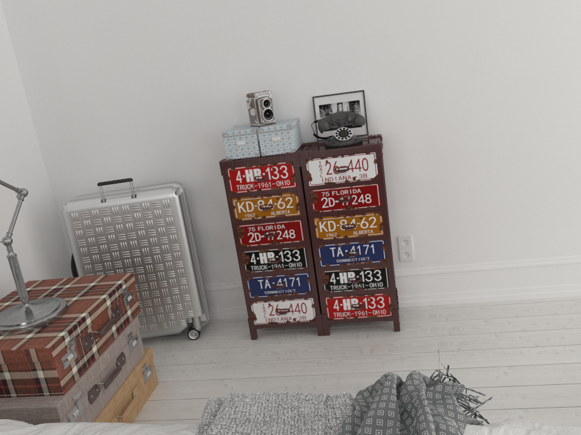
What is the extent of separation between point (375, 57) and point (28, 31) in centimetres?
176

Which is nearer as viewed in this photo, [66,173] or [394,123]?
[394,123]

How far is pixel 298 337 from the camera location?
9.29 ft

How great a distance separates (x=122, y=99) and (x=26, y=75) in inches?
21.0

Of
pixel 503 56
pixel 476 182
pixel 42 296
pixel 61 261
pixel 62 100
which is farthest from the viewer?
pixel 61 261

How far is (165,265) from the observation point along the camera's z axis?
2.86m

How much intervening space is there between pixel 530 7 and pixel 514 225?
40.2 inches

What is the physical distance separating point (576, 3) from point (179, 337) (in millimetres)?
2512

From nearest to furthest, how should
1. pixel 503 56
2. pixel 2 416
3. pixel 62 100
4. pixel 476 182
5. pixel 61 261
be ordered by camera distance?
pixel 2 416 → pixel 503 56 → pixel 476 182 → pixel 62 100 → pixel 61 261

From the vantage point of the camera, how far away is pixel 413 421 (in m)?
1.15

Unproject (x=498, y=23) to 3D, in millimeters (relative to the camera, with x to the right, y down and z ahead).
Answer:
(945, -883, 2535)

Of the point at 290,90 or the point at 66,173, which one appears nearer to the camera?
the point at 290,90

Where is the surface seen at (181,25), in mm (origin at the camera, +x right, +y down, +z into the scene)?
(-532, -940, 2761)

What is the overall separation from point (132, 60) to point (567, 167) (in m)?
2.20

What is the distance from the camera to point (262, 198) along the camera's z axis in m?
2.66

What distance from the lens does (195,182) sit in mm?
2989

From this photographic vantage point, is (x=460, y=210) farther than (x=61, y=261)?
No

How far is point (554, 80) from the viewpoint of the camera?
8.42 feet

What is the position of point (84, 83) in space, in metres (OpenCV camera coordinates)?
(-1.07, -0.69, 2.92)

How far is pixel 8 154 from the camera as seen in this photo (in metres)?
2.81

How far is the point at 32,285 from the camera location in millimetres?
2492

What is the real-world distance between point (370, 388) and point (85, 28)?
2372mm

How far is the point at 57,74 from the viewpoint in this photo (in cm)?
293
